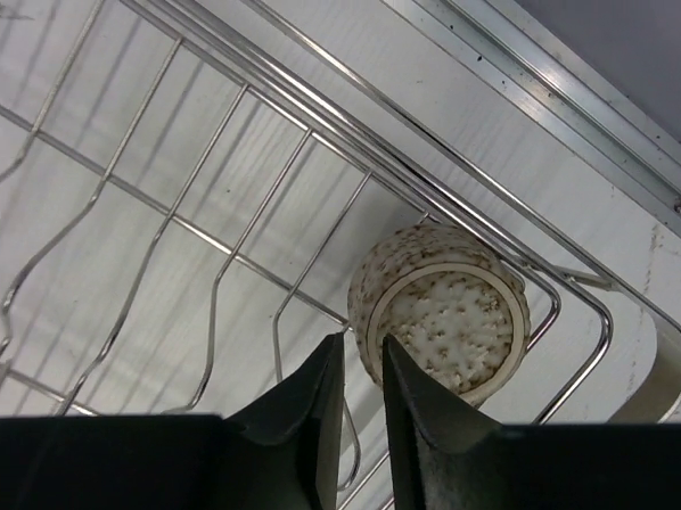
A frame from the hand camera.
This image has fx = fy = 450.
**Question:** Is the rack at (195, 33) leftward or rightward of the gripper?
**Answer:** Left, as far as I can tell.

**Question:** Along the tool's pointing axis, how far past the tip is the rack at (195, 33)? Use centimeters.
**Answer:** The rack at (195, 33): 12.5 cm.

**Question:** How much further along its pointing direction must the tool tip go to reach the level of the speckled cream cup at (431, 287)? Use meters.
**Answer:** Around 0.020 m forward.

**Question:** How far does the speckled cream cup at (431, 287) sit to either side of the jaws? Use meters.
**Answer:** About 0.025 m to the right.

